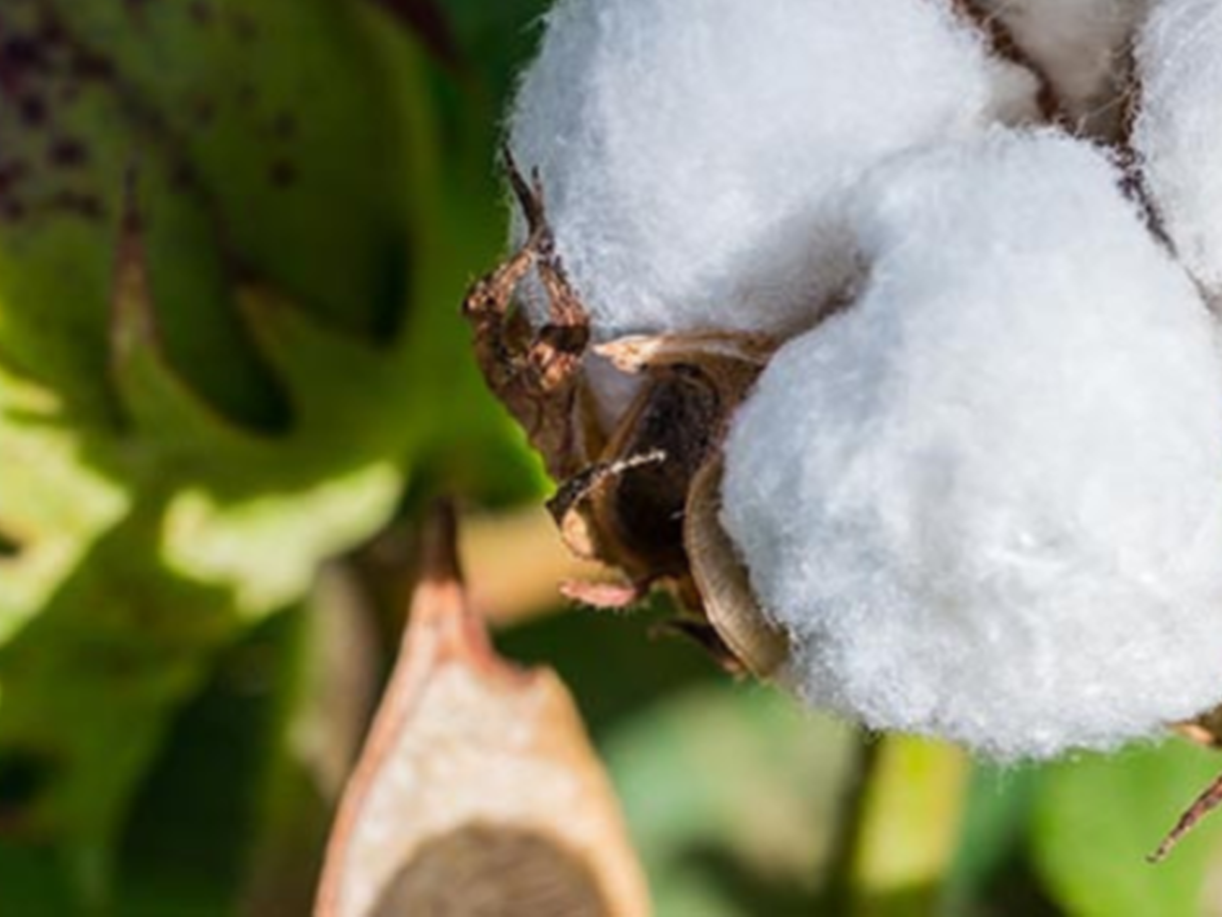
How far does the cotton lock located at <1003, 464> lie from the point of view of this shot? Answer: roughly 235 mm
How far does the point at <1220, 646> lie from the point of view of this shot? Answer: roughly 244 mm
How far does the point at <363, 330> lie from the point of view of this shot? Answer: roughly 320 mm
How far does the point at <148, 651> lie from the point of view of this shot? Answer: roughly 318 mm
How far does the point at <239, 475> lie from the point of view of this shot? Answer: roughly 311 mm
